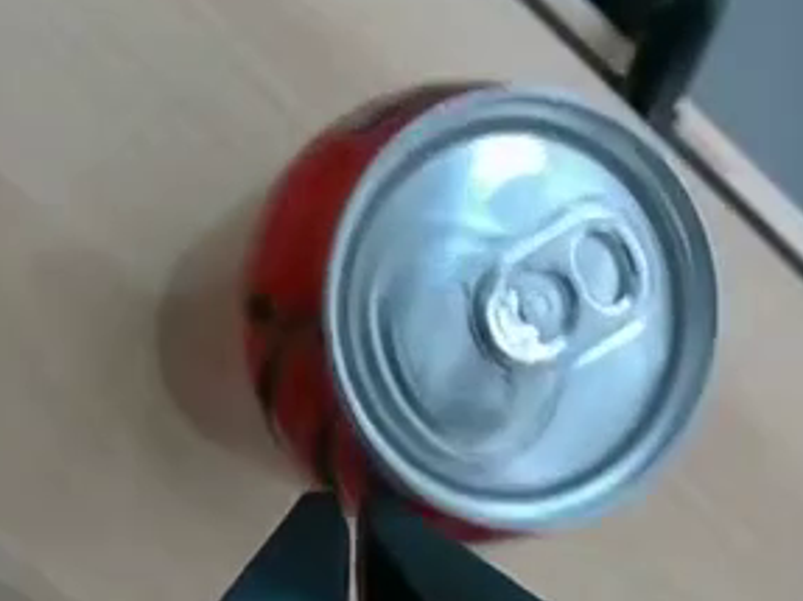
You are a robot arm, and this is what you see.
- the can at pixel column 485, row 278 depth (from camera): 113 millimeters
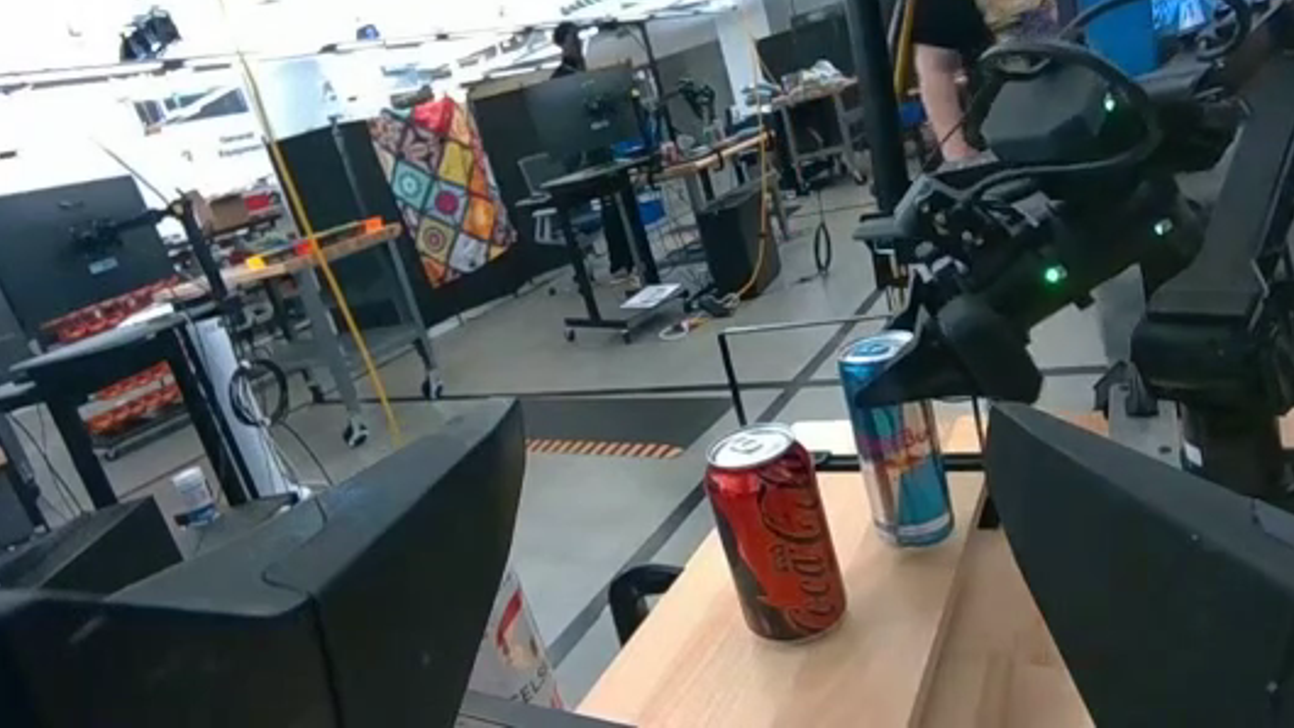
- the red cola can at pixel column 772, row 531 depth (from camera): 457 millimeters
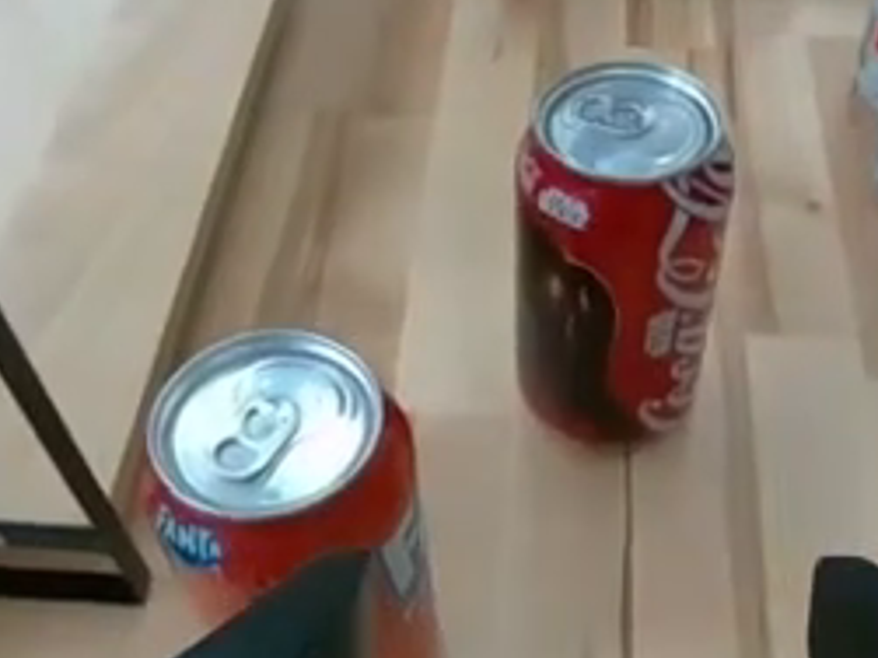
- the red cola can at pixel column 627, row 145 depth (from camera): 318 millimeters
